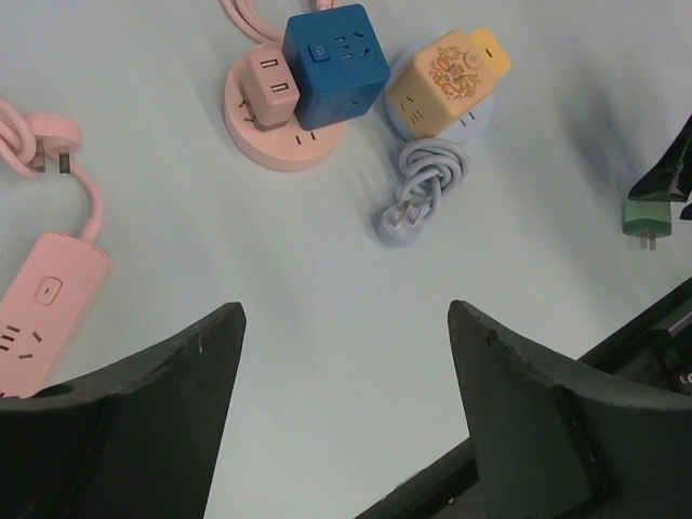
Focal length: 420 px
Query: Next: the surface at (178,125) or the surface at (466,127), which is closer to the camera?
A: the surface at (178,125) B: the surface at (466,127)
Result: A
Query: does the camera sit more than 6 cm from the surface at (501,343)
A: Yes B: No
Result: A
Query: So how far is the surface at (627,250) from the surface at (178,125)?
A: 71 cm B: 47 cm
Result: B
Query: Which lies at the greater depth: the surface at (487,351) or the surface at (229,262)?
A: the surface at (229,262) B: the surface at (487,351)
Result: A
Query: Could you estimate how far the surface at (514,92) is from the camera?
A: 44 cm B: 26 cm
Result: A
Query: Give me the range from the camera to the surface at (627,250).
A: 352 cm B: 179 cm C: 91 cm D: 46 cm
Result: D
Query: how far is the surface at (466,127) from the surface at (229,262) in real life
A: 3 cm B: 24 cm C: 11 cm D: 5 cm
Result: B
